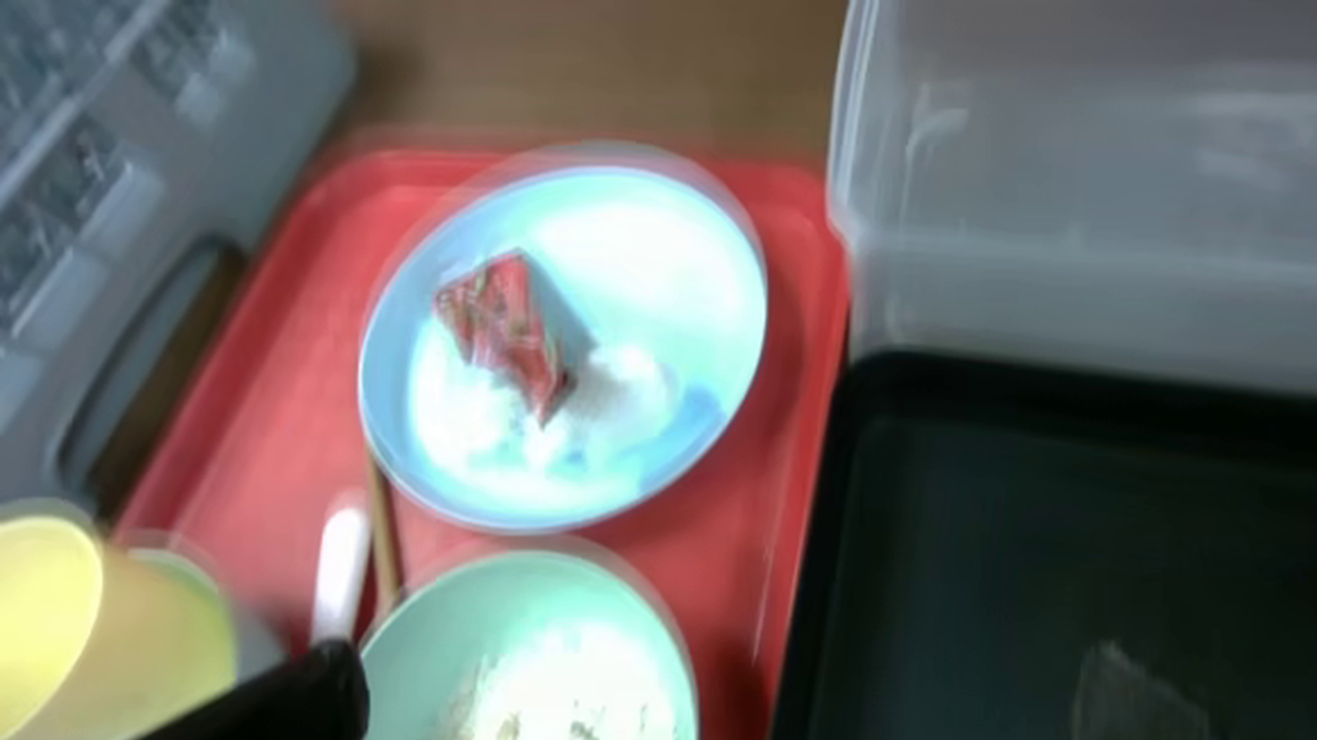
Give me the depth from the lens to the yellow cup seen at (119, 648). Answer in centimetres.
22.3
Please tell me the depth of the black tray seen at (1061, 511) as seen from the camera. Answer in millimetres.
275
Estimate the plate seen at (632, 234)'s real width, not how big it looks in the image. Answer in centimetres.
18.5
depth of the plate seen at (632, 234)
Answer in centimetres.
35.7
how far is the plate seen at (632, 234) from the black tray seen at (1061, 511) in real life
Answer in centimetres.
22.6
